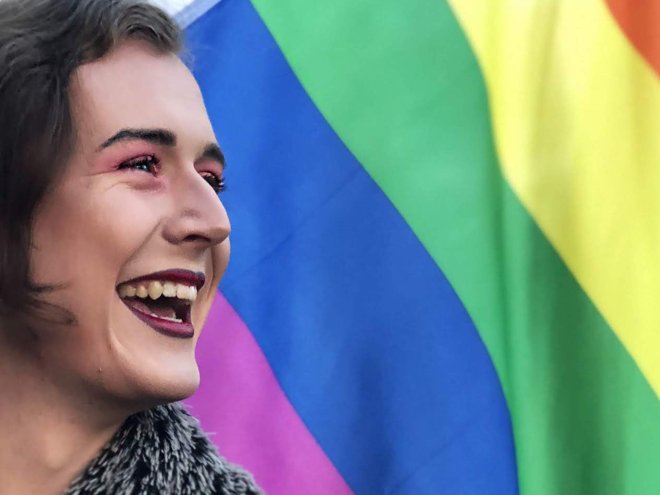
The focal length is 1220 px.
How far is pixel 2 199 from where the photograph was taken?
1903 mm

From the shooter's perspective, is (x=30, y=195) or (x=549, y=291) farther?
(x=549, y=291)

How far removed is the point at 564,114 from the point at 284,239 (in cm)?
62

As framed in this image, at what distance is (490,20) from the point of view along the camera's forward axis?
252cm

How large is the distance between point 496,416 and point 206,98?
90cm

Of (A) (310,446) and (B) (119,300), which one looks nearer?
(B) (119,300)

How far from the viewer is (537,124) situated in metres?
2.42

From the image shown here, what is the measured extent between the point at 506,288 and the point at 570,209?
0.20 meters

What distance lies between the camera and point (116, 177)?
1935mm

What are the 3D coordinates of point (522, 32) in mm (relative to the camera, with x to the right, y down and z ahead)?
(386, -432, 2462)

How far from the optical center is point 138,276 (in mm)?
1907

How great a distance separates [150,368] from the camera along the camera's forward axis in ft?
6.23

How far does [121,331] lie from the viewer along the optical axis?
74.6 inches

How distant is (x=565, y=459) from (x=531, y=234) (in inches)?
17.2

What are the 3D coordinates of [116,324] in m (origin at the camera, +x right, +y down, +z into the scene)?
(-0.33, 0.12, 1.89)

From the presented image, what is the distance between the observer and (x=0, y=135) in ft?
6.26

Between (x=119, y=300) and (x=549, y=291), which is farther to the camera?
(x=549, y=291)

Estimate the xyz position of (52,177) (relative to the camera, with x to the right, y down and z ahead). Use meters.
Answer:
(-0.44, -0.11, 1.91)

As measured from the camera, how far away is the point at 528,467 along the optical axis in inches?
88.7

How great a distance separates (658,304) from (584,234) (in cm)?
19

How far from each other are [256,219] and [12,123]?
748mm
